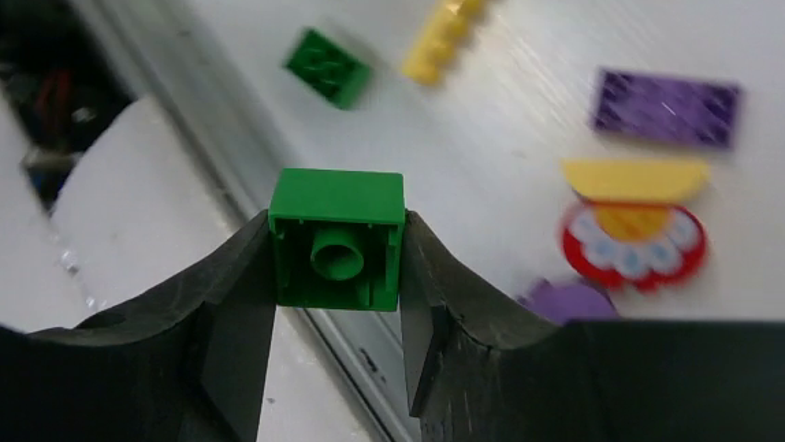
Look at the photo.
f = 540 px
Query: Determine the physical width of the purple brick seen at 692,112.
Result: Approximately 3 centimeters
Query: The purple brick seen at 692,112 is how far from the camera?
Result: Approximately 26 centimeters
